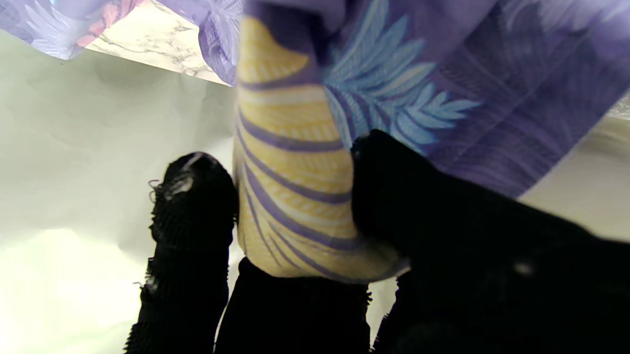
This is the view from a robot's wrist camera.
distance camera the spot at x=18, y=229

Its depth is about 0.399 m.

If I drew a straight line from the spot at x=113, y=146 to the spot at x=72, y=260, how long would it be?

Just about 0.177 m.

Between the spot at x=14, y=134 and the spot at x=61, y=333, how far is it?

Roughly 0.300 m in a straight line.

